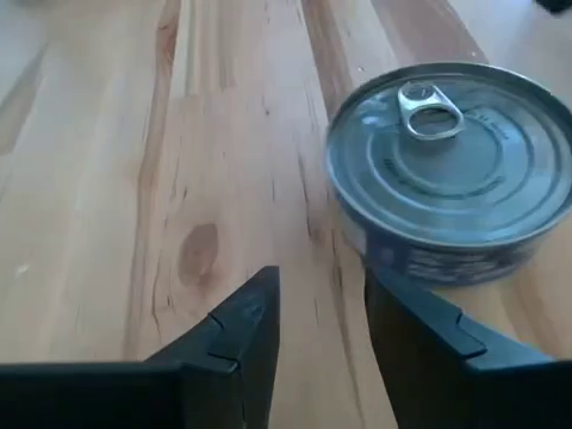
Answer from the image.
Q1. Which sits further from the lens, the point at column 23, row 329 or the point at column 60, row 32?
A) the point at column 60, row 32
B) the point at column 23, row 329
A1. A

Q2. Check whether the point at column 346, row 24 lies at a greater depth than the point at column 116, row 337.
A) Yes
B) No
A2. A

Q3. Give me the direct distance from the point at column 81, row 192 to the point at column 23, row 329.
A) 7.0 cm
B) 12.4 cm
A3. A

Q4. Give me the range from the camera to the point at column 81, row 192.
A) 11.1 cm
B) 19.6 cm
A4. B

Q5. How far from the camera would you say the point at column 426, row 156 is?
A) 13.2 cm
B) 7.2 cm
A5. A

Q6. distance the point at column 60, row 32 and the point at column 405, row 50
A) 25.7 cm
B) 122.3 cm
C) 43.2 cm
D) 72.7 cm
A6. A

